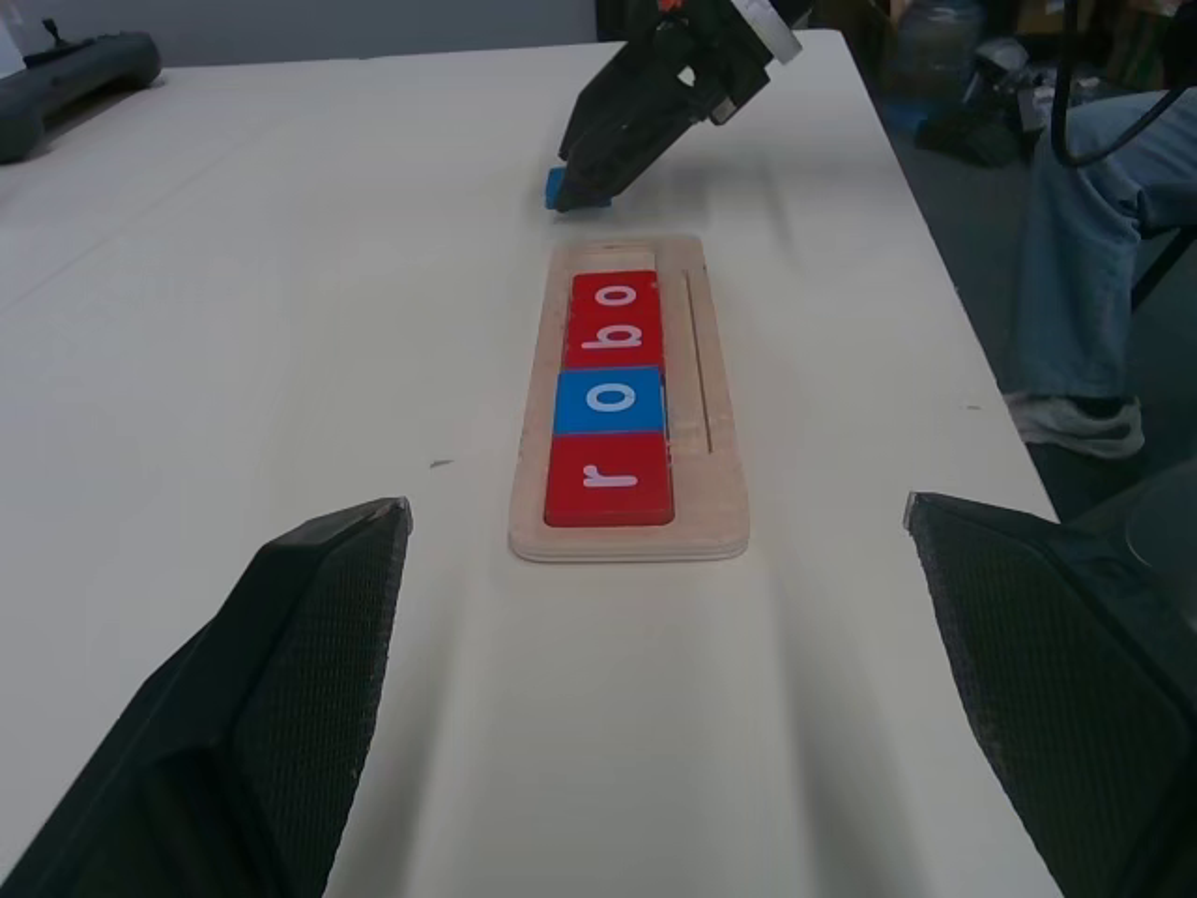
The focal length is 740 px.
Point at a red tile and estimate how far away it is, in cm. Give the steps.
Position in the image: (608, 481)
Opposite edges: (548, 480), (670, 480)
Size in pixels = 670 - 548 = 122 px
True size ≈ 3.1 cm
Distance = focal length * true size / size in pixels = 740 * 3.1 / 122 = 18.8 cm
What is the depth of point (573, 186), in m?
0.309
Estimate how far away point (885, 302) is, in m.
0.256
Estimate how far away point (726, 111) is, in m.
0.290
